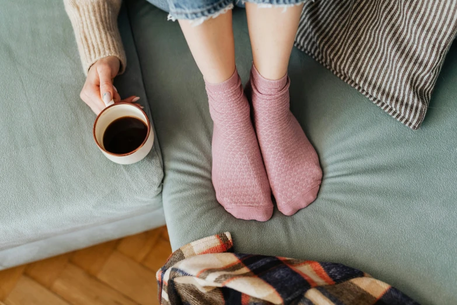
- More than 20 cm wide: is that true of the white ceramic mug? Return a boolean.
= false
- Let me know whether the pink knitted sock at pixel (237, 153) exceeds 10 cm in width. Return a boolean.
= false
